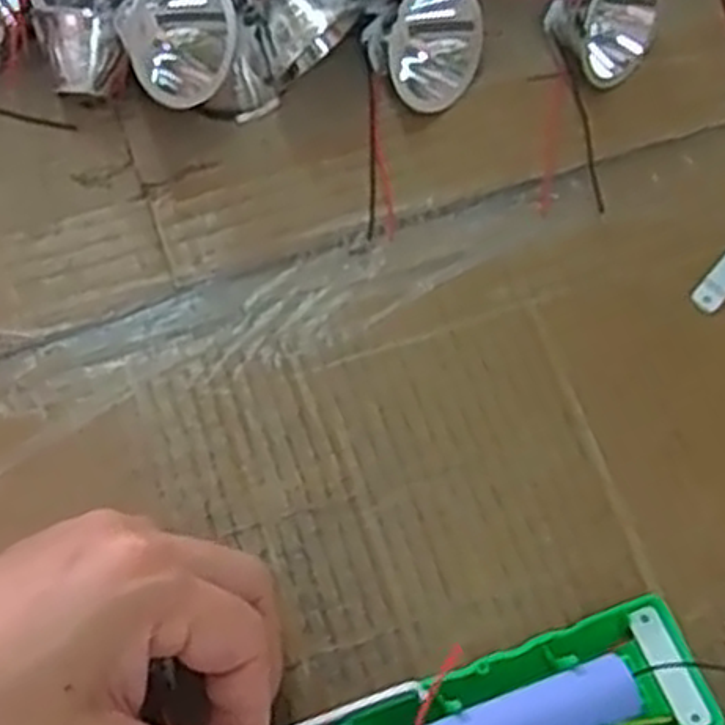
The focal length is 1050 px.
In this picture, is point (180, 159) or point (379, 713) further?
point (180, 159)

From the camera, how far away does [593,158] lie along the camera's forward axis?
37.2cm

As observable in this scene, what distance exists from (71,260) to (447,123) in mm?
139

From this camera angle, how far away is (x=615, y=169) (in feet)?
1.22

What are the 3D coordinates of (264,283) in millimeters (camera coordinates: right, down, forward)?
(-33, -27, 357)

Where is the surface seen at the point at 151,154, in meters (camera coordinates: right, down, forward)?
(-0.074, -0.073, 0.373)

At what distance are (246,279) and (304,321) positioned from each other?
2.5 centimetres

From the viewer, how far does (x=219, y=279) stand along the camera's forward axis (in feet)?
1.17

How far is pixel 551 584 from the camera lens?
0.31 metres

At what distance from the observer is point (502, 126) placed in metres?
0.38

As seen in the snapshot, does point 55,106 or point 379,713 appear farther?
point 55,106

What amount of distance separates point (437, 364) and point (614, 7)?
0.454 feet

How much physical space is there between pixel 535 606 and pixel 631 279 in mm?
120

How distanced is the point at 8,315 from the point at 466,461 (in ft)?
0.52

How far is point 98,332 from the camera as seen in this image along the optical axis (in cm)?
34.7

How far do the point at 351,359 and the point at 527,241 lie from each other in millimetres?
74

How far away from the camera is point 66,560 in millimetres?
246

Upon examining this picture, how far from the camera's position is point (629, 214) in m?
0.37

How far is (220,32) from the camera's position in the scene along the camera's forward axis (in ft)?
1.11

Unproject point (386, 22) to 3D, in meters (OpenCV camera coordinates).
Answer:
(0.008, -0.118, 0.373)
